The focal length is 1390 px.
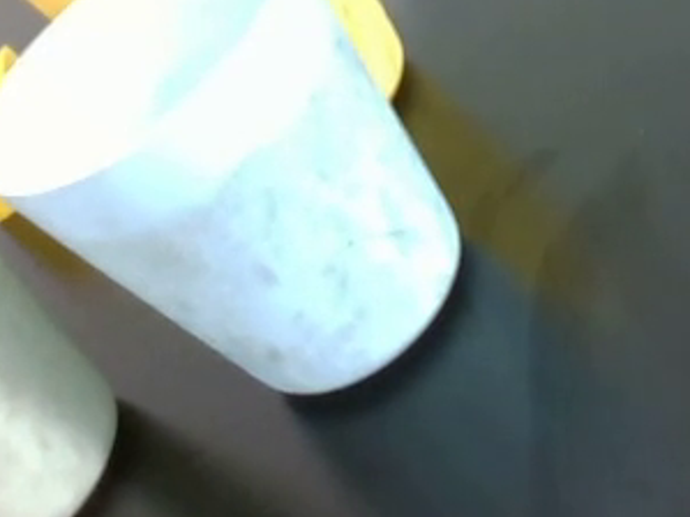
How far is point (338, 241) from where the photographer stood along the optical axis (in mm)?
256

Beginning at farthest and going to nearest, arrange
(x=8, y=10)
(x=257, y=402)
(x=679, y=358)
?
1. (x=8, y=10)
2. (x=257, y=402)
3. (x=679, y=358)

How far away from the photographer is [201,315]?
0.860ft

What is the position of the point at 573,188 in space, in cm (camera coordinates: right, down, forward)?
(4.5, -1.4, 27.3)

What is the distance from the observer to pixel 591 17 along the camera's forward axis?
30.7cm

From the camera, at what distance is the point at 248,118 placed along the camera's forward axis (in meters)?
0.233

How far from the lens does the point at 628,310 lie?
0.244 meters

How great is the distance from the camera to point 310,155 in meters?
0.245

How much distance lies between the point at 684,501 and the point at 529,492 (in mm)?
28

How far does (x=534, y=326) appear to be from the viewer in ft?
0.836

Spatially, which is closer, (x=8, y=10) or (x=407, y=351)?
(x=407, y=351)

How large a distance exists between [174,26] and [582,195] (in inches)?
3.73

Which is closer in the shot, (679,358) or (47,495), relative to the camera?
(679,358)

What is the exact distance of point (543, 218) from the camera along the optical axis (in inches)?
10.72

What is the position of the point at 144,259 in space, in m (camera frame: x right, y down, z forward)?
(-0.035, 0.000, 0.248)

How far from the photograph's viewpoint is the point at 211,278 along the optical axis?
0.252 m

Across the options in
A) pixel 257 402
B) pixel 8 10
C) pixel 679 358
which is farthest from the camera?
pixel 8 10

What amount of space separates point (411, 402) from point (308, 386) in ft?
0.086

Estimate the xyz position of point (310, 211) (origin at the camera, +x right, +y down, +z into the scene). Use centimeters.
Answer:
(-0.6, -0.8, 25.0)

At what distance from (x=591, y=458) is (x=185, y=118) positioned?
0.283 ft

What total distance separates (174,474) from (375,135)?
3.31 inches

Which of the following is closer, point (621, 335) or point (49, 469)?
point (621, 335)

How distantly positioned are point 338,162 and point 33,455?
0.324 ft
